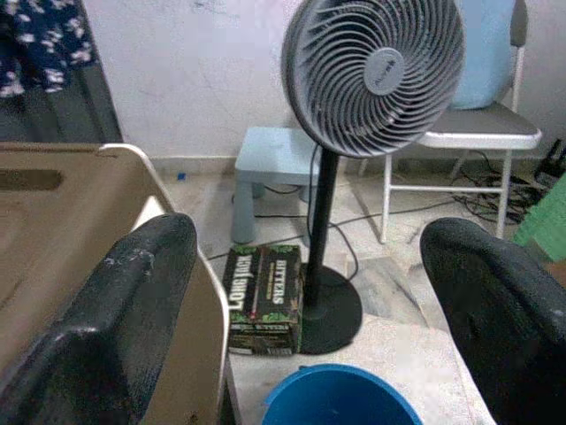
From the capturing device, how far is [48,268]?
165 mm

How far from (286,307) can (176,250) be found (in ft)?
2.469

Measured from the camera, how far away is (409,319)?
3.177 ft

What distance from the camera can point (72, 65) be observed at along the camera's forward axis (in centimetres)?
89.2

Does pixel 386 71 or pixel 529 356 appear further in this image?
pixel 386 71

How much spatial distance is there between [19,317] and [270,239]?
40.52 inches

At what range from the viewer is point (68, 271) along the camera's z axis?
171 millimetres

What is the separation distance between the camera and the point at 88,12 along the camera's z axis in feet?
3.534

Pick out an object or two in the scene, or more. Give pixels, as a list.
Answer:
- bucket (340, 401)

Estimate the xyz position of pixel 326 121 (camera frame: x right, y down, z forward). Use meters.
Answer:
(0.058, -0.132, 0.517)

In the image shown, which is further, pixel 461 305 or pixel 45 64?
pixel 45 64

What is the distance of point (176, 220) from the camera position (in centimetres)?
9.2

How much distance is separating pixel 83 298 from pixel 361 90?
1.639 ft

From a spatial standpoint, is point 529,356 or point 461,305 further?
point 461,305

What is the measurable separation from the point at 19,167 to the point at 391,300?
95.0 cm

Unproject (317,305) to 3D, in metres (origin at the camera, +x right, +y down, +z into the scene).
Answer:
(0.081, 0.246, 0.963)

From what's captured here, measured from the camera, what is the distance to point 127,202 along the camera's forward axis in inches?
9.05

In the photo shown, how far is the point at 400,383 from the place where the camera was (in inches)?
32.92
